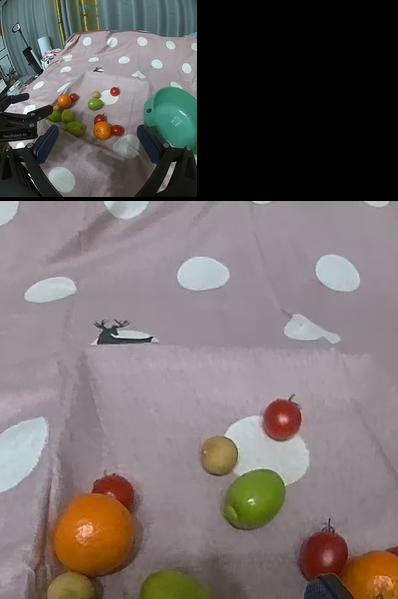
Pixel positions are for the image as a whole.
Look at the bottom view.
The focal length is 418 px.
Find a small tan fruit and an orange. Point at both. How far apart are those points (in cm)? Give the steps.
Small tan fruit: at (70, 592), depth ≈ 20.8 cm
Orange: at (93, 534), depth ≈ 21.6 cm
Offset in the image plane ≈ 3.2 cm
Depth offset = 21.6 - 20.8 = 0.8 cm
Total distance = sqrt(offset in the image plane^2 + depth offset^2) = sqrt(3.2^2 + 0.8^2) = 3.3 cm
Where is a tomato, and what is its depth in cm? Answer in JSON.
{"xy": [281, 417], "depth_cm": 30.4}
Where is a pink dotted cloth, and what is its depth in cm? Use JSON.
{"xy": [210, 233], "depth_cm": 52.8}
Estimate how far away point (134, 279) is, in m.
0.521
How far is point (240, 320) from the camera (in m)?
0.443
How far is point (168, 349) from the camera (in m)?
0.355
